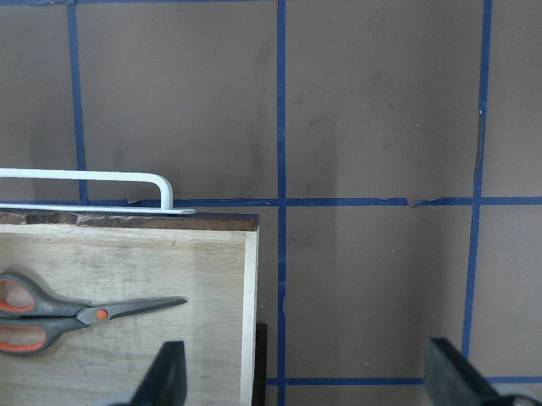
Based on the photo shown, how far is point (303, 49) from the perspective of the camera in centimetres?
45.6

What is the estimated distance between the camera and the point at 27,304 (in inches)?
14.13

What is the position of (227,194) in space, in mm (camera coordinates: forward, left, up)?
(481, 60, 8)

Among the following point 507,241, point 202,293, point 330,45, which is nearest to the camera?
point 202,293

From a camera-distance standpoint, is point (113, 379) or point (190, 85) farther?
point (190, 85)

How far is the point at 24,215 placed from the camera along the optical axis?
307mm

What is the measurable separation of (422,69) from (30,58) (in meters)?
0.46

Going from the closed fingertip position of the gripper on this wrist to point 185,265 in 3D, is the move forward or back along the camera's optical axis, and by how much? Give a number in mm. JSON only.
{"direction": "forward", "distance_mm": 199}

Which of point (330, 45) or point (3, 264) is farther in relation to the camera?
point (330, 45)

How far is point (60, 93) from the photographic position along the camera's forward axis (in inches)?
18.35

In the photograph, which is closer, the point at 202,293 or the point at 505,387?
the point at 202,293

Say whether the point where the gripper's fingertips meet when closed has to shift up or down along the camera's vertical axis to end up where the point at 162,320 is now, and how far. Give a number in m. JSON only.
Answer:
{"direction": "down", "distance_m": 0.052}

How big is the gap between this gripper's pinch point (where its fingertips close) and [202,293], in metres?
0.22

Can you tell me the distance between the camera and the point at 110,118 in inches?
18.50

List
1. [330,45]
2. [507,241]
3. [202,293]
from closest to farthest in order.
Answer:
[202,293] < [330,45] < [507,241]

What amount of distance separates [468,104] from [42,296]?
497 millimetres

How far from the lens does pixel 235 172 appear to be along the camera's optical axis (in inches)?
18.79

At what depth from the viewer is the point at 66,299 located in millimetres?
363

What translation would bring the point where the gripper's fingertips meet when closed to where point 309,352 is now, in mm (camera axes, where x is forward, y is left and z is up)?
(349, -33, -137)

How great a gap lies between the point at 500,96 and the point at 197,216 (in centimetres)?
38.3

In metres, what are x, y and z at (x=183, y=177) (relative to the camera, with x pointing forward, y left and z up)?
(0.479, 0.113, 0.029)

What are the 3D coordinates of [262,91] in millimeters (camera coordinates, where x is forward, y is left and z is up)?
(463, 15, 129)

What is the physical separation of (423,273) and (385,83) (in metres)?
0.24

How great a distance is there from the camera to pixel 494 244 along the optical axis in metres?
0.49

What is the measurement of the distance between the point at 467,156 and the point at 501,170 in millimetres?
46

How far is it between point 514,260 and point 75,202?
0.55 m

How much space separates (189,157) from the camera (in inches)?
18.72
